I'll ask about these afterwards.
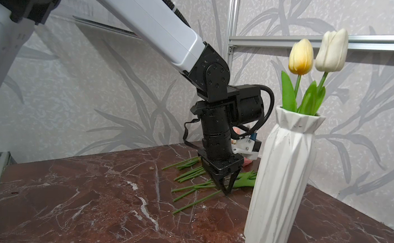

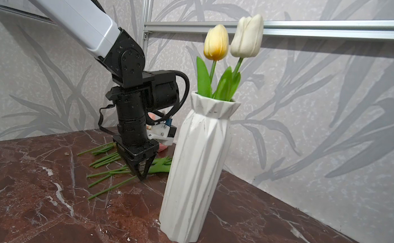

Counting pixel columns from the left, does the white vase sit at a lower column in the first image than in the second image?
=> no
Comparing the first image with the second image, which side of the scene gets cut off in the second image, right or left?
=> left
